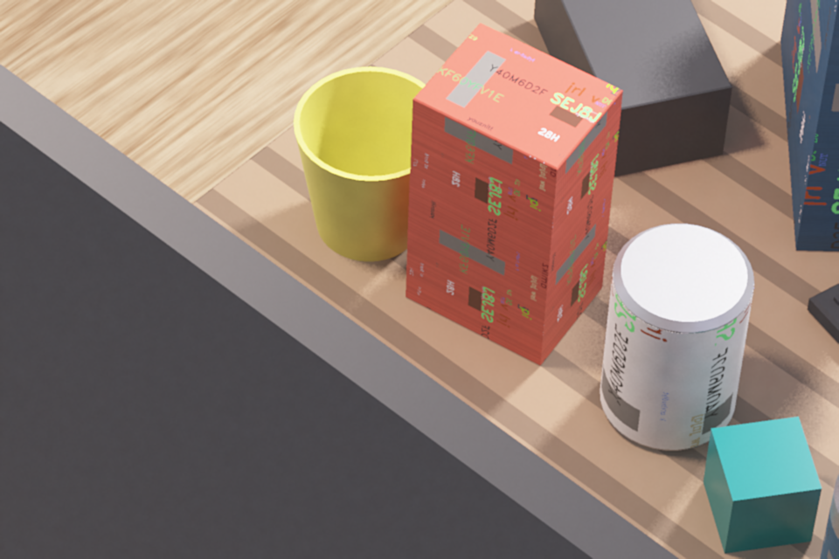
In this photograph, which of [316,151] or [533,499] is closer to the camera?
[533,499]

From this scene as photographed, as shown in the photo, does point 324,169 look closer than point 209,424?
No

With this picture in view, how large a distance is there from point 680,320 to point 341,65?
44.66 inches

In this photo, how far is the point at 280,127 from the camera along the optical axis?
282.9 cm

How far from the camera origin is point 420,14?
114.79 inches

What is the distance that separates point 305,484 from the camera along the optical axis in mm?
1282

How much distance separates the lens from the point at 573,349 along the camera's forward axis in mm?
1904

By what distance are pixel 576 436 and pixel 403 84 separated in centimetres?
22.3

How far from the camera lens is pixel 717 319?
1.780 m

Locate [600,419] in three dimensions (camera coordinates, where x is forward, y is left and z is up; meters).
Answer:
(1.873, -0.099, -0.076)

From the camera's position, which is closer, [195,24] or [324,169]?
[324,169]

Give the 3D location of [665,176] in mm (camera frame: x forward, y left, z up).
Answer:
(1987, -142, 59)

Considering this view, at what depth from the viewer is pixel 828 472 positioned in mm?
1854

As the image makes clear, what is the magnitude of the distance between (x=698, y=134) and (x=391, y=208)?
0.199 meters

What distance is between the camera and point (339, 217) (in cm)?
190.8

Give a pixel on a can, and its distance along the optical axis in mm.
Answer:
(676, 335), 1780 mm

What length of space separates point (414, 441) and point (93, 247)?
0.164m

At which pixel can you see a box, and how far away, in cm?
[510,191], 180.4 cm

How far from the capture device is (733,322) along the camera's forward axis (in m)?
1.787
